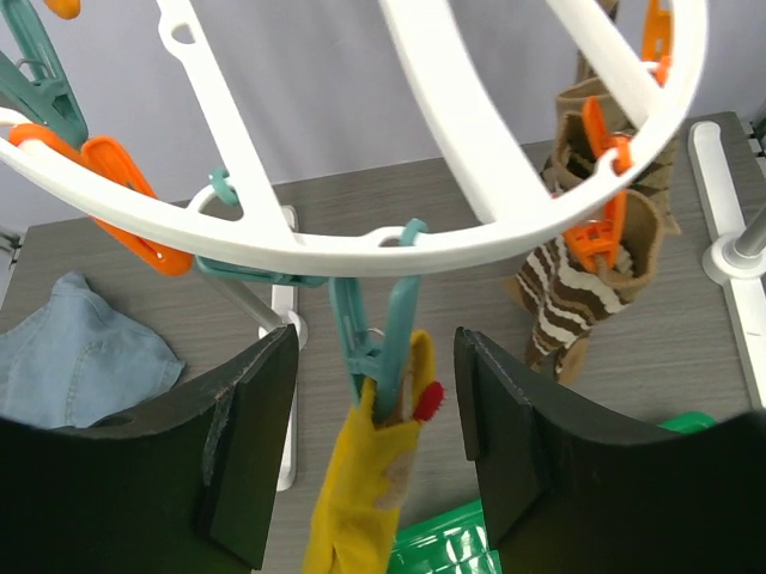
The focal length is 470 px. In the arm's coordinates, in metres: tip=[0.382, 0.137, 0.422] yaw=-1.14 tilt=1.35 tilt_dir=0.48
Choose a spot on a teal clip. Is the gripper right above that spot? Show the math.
Teal clip: at (381, 361)
Where the gripper would land: (378, 346)
Offset right in the picture ≈ 0.002 m
Offset up in the picture ≈ -0.006 m
Picture right, in the arm's axes = (cos(yaw), sin(yaw)) = (cos(-1.14), sin(-1.14)) = (0.418, -0.909)
Picture up, in the arm's axes = (-sin(yaw), cos(yaw)) = (0.909, 0.418)
Move = offset right × picture right + offset up × picture up = 0.002 × (0.418, -0.909) + (-0.006) × (0.909, 0.418) = (-0.005, -0.004) m
New position = tip + move = (0.382, 0.137) + (-0.005, -0.004) = (0.377, 0.133) m
Length of the move = √((-0.005)² + (-0.004)²) = 0.006 m
Lined up (within 0.02 m)? 0.006 < 0.02, so yes
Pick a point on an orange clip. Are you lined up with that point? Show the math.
Orange clip: at (108, 150)
Where the gripper would land: (378, 346)
Offset right in the picture ≈ -0.096 m
Offset up in the picture ≈ 0.073 m
Picture right, in the arm's axes = (cos(yaw), sin(yaw)) = (cos(-1.14), sin(-1.14)) = (0.418, -0.909)
Picture up, in the arm's axes = (-sin(yaw), cos(yaw)) = (0.909, 0.418)
Move = offset right × picture right + offset up × picture up = -0.096 × (0.418, -0.909) + 0.073 × (0.909, 0.418) = (0.026, 0.118) m
New position = tip + move = (0.382, 0.137) + (0.026, 0.118) = (0.408, 0.255) m
Length of the move = √(0.026² + 0.118²) = 0.121 m
Lined up (within 0.02 m)? 0.121 ≥ 0.02, so no
